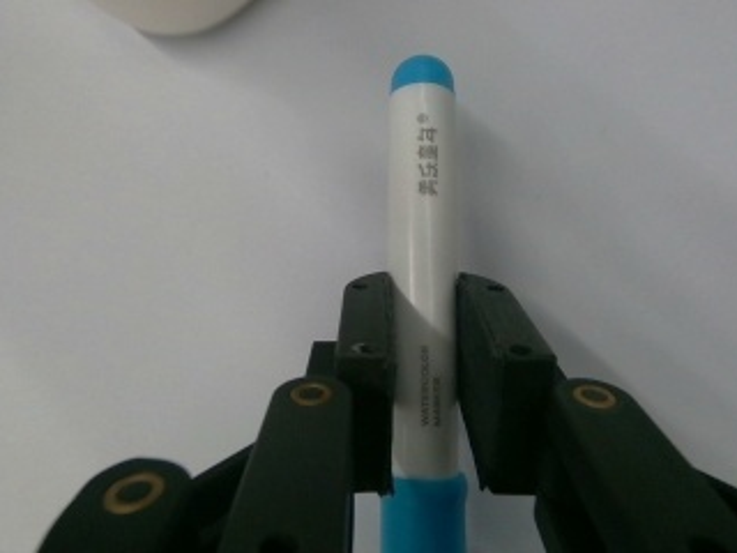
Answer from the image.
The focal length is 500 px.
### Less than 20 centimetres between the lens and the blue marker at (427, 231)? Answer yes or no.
yes

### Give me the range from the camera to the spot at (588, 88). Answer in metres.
I'd estimate 0.140 metres.

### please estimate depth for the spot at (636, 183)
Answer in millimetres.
Roughly 133 millimetres from the viewpoint.

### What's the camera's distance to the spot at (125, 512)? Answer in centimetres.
The camera is 5.2 centimetres from the spot at (125, 512).

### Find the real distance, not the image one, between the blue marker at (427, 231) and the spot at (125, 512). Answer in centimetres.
approx 6.6 centimetres

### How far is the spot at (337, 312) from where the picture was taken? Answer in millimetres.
Around 138 millimetres.

